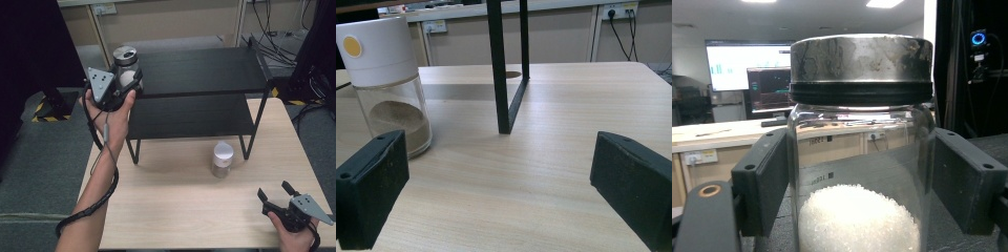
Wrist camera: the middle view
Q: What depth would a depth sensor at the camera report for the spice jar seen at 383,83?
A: 23.8 centimetres
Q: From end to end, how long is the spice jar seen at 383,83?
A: 15.6 centimetres
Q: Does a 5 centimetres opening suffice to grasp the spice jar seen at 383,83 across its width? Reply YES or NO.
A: NO
